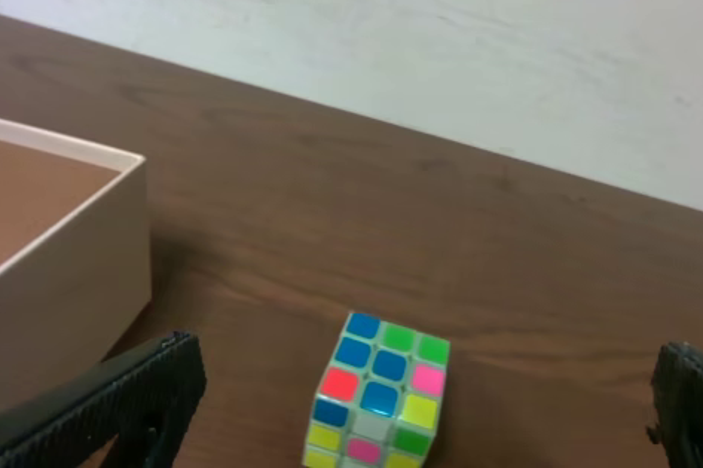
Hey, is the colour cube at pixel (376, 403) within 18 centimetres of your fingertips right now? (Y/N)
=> Y
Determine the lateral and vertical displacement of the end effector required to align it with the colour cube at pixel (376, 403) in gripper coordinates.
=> left: 2.1 centimetres, then down: 10.0 centimetres
